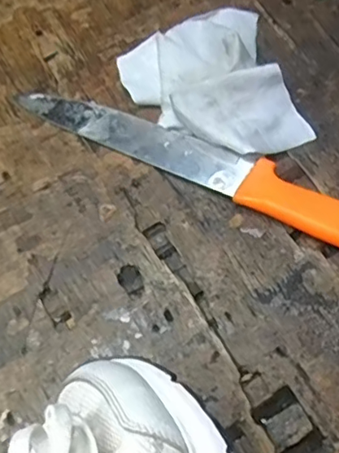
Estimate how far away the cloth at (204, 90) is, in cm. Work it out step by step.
Opposite edges: (199, 15), (267, 155)
Actual size: about 11.1 cm
Size in the image = sqrt((267 - 199)^2 + (155 - 15)^2) = 156 px
Focal length: about 560 px
Distance = focal length * actual size / size in the image = 560 * 11.1 / 156 = 39.8 cm
